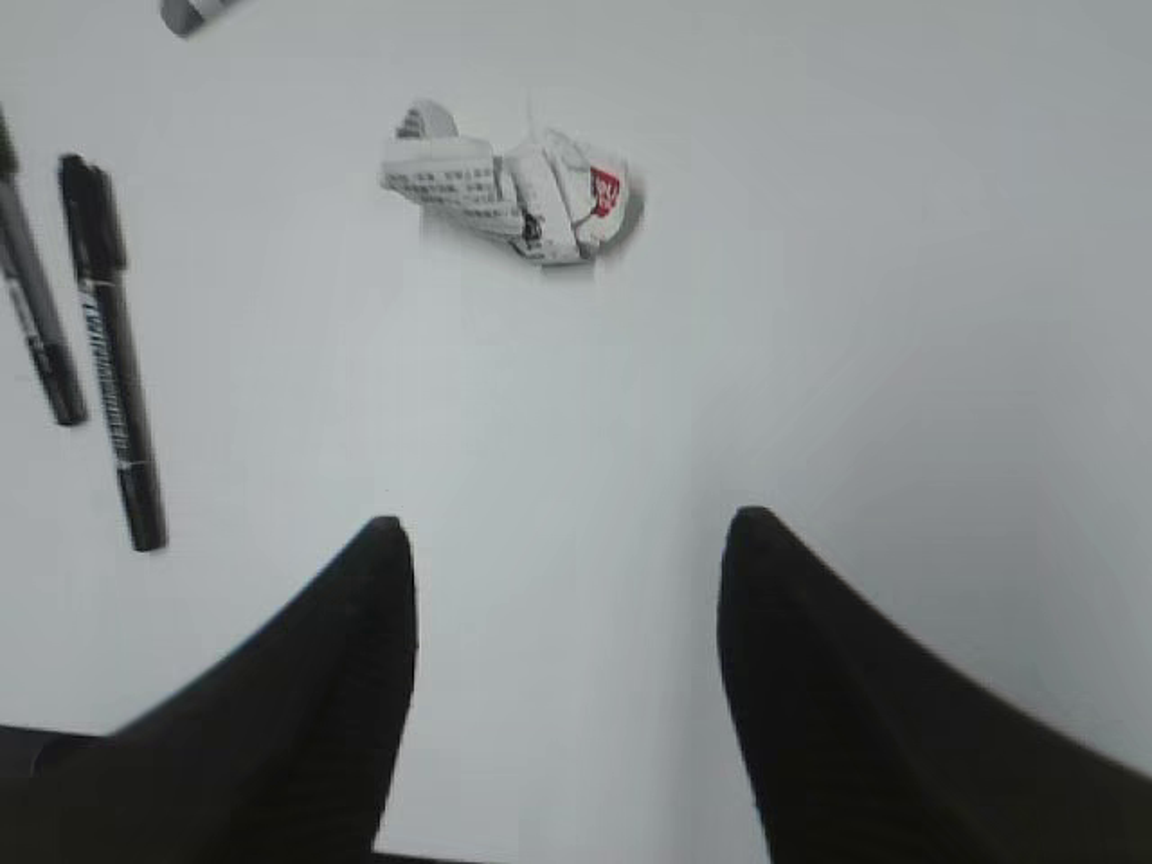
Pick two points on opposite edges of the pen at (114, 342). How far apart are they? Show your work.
Physical size: about 13.4 cm
Edges: (80, 156), (152, 549)
Size in pixels = sqrt((152 - 80)^2 + (549 - 156)^2) = 400 px
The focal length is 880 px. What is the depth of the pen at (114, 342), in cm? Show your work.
Depth = focal length * physical size / size in pixels = 880 * 13.4 / 400 = 29.5 cm
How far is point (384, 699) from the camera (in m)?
0.104
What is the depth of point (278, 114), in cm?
30.8
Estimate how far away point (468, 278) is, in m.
0.292
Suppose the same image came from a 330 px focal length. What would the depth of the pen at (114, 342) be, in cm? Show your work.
Depth = focal length * physical size / size in pixels = 330 * 13.4 / 400 = 11.1 cm
